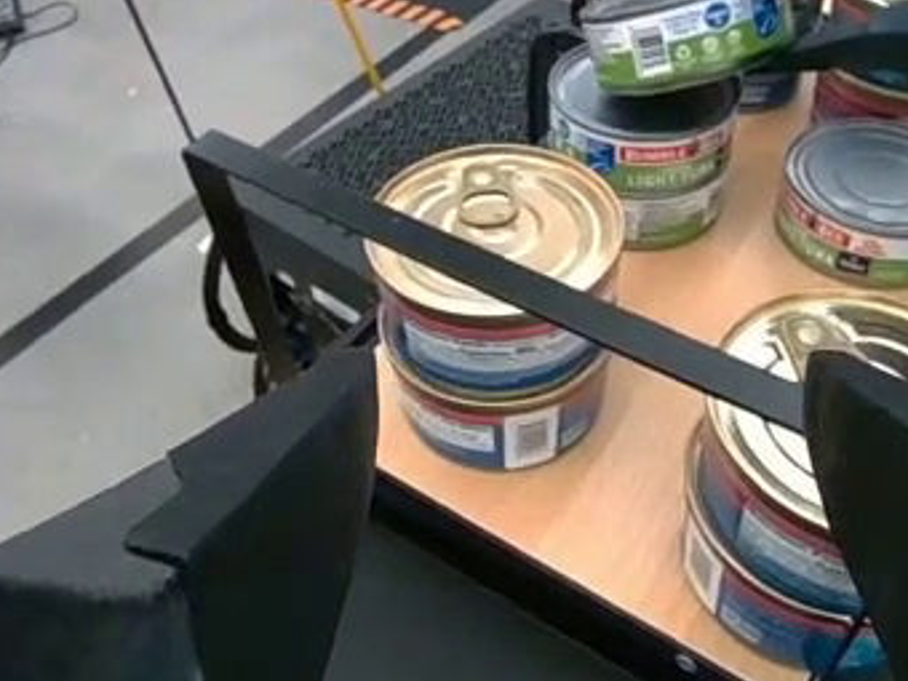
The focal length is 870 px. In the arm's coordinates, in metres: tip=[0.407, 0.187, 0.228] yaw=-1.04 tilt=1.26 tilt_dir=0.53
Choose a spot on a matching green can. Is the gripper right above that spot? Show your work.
Matching green can: at (644, 158)
Spot straight below the gripper: below the image
Error right in the image ≈ 0.044 m
Error up in the image ≈ 0.236 m
Image right, in the arm's axes = (cos(yaw), sin(yaw)) = (cos(-1.04), sin(-1.04)) = (0.506, -0.862)
Image up, in the arm's axes = (-sin(yaw), cos(yaw)) = (0.862, 0.506)
Move = error right × image right + error up × image up = 0.044 × (0.506, -0.862) + 0.236 × (0.862, 0.506) = (0.226, 0.081) m
New position = tip + move = (0.407, 0.187) + (0.226, 0.081) = (0.633, 0.268) m
Length of the move = √(0.226² + 0.081²) = 0.240 m
Lined up (within 0.02 m)? 0.240 ≥ 0.02, so no
